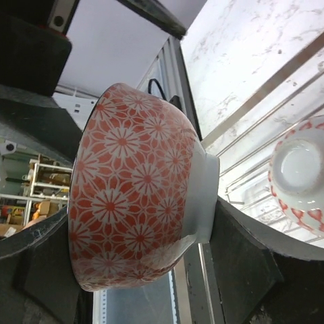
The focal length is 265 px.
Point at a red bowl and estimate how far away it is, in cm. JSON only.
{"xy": [133, 202], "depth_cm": 10.3}
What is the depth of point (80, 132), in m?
0.15
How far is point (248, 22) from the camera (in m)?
0.44
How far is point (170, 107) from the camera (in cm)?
13.3
